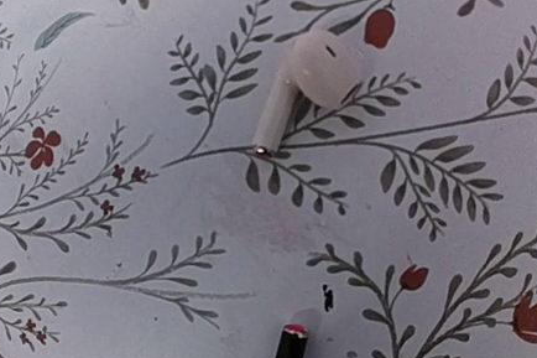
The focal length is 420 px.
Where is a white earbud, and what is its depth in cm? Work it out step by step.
Pixel: (318, 67)
Opposite edges: (255, 148), (342, 43)
Span in the image = √((342 - 255)² + (148 - 43)²) = 136 px
Physical span ≈ 3.0 cm
Depth = focal length × physical span / span in the image = 420 × 3.0 / 136 = 9.3 cm
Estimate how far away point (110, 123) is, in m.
0.11
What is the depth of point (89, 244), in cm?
10.7
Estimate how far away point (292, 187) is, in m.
0.10
